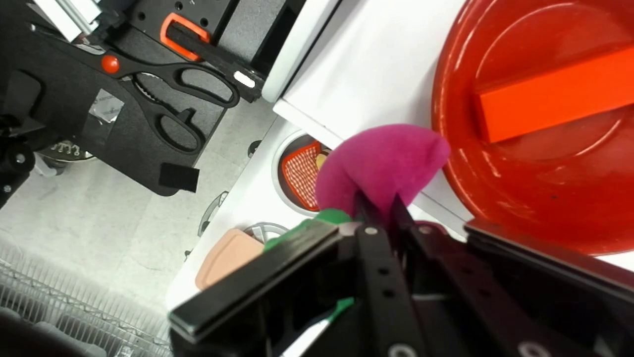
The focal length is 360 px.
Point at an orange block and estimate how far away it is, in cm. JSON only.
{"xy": [554, 94], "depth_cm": 18.3}
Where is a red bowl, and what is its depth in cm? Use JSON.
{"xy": [550, 208], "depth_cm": 20.0}
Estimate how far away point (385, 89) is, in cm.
21.8
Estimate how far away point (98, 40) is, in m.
0.33
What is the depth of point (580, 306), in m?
0.10
